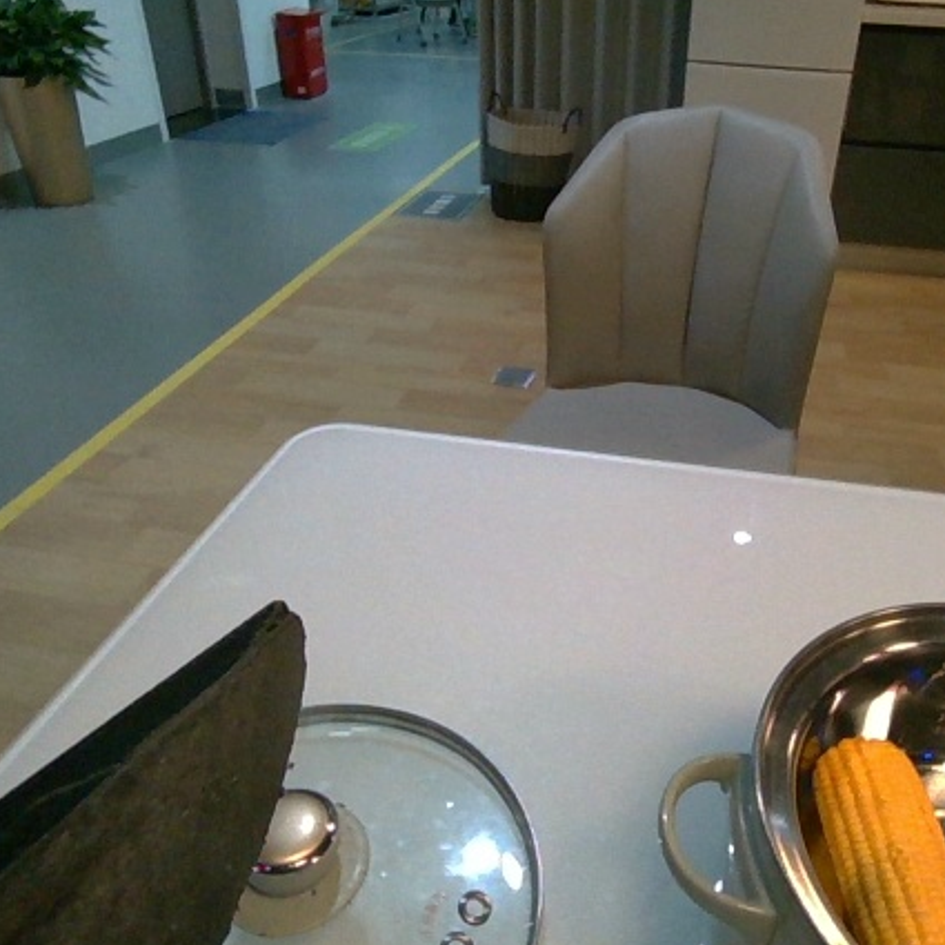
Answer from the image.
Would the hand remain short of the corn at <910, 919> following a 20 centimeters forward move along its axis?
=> no
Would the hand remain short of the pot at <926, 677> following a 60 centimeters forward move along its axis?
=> no
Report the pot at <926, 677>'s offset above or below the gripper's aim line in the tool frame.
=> The gripper should go 23.8 centimeters down.
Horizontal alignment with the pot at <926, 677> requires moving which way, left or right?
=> Right, judging by the image.
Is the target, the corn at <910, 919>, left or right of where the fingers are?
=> Pretty sure it's right.
